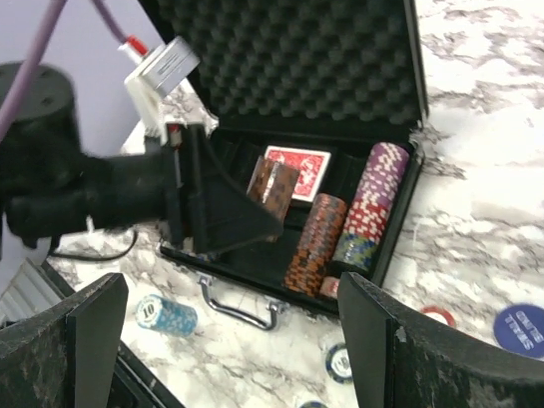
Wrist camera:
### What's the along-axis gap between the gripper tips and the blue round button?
Approx. 8.4 cm

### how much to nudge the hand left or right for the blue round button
Right by 24.2 cm

